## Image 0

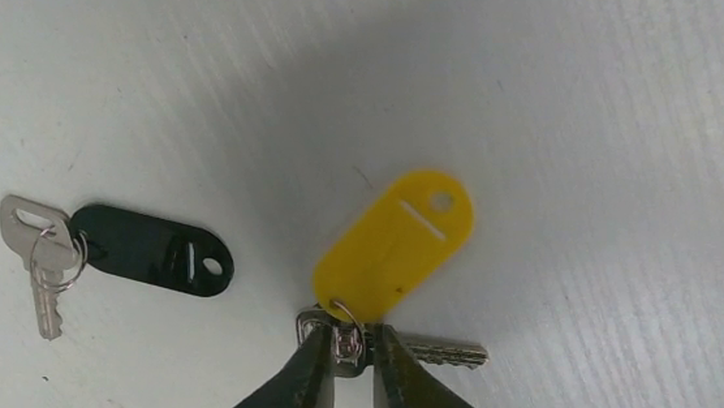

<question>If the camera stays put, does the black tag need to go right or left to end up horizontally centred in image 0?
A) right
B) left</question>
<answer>A) right</answer>
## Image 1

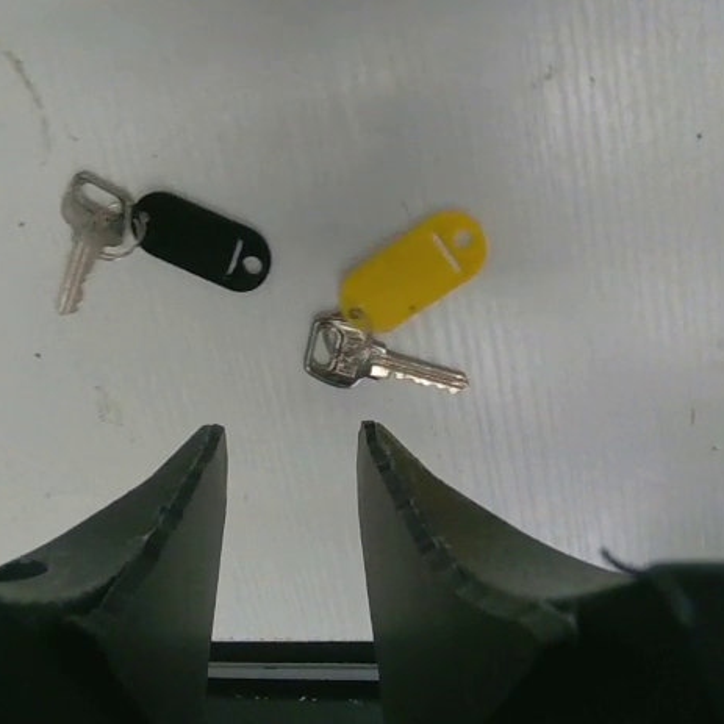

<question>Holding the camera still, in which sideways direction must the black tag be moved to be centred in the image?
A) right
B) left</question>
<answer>A) right</answer>
